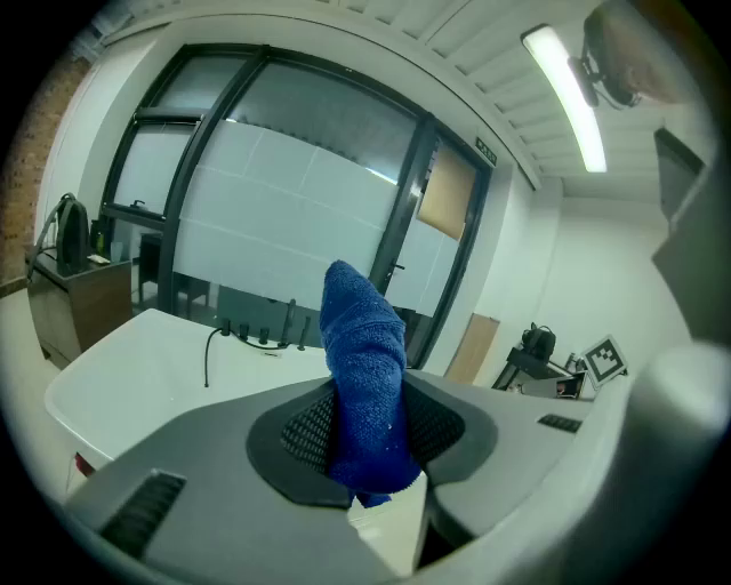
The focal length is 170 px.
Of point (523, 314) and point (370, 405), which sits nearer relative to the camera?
point (370, 405)

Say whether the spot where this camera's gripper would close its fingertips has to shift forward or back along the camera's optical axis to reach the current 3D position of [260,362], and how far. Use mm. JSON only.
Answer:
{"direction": "forward", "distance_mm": 632}

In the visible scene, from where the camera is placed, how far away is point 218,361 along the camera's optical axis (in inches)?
25.70

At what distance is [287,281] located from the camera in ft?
3.911

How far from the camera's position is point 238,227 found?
3.190ft

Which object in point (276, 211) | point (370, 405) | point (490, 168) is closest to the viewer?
point (370, 405)

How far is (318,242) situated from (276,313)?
62.6 centimetres

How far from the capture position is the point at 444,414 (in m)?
0.061

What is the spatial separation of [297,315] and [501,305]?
2062mm

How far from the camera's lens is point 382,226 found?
1318mm

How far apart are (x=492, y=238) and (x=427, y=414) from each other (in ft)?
6.190

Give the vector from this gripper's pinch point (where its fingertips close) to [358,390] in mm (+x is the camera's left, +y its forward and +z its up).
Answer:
(12, -29, 3)

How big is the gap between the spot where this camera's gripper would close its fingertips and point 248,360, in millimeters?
892

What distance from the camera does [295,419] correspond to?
0.057 metres

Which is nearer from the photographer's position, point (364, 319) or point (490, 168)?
point (364, 319)

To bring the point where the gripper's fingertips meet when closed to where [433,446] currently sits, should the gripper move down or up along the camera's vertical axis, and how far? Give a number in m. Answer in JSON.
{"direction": "down", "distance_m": 0.021}

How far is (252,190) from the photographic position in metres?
0.937

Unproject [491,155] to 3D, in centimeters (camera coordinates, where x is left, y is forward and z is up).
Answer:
(-114.1, 112.0, 124.7)

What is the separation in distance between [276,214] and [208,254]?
1.864 ft

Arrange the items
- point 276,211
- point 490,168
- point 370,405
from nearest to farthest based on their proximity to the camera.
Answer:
point 370,405 → point 276,211 → point 490,168

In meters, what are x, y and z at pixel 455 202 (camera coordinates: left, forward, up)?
(-0.854, 1.454, 0.865)

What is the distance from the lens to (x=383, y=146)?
1.140 metres

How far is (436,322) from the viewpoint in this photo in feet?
5.741

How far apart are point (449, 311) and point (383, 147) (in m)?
1.650

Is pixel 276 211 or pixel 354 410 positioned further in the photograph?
pixel 276 211

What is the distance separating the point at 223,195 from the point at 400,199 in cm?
129.3

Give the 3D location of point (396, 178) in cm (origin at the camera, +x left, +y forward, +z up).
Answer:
(-24.5, 124.7, 92.4)
